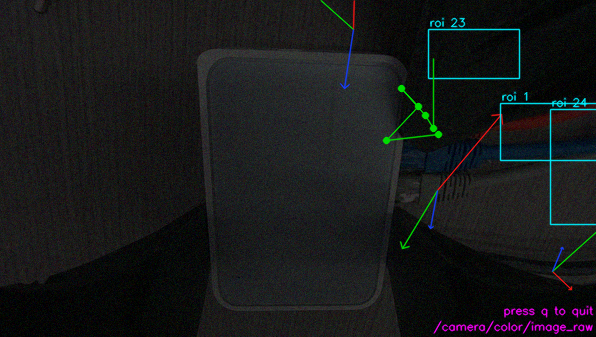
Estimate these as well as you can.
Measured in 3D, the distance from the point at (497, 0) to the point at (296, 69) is 2 inches.
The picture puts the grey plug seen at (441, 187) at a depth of 5 inches.
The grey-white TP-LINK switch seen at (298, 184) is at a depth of 5 inches.
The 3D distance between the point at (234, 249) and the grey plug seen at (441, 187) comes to 3 inches.
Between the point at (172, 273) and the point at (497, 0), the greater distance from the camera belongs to the point at (172, 273).
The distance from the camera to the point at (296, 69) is 4 inches.
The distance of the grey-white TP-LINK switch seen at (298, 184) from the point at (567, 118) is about 4 inches.
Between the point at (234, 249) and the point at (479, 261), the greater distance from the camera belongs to the point at (234, 249).
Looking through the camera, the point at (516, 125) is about 5 inches away.
